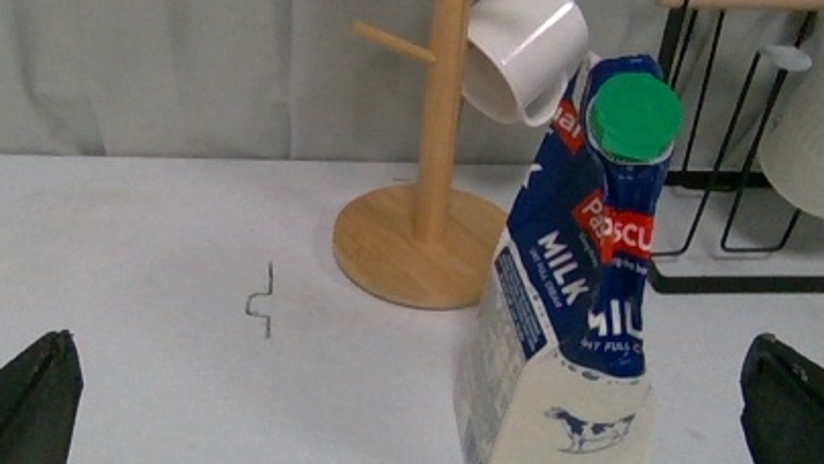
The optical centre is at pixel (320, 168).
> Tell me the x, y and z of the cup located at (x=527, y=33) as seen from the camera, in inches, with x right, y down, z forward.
(4.7, -3.1, 18.4)
